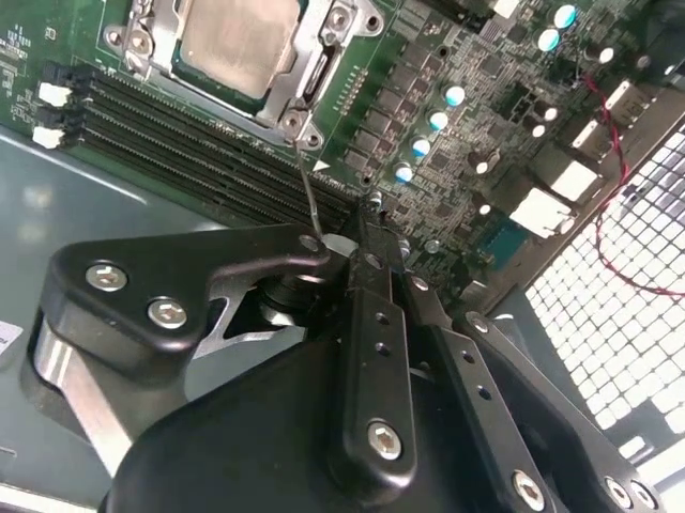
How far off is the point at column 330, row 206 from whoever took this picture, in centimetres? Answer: 21.7 cm
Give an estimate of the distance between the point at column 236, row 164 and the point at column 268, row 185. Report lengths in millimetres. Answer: 18 mm
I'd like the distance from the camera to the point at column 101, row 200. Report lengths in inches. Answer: 7.7 in
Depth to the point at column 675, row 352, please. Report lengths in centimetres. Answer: 12.5 cm
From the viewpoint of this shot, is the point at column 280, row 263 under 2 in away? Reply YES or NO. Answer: NO
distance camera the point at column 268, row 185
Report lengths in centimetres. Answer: 21.2 cm
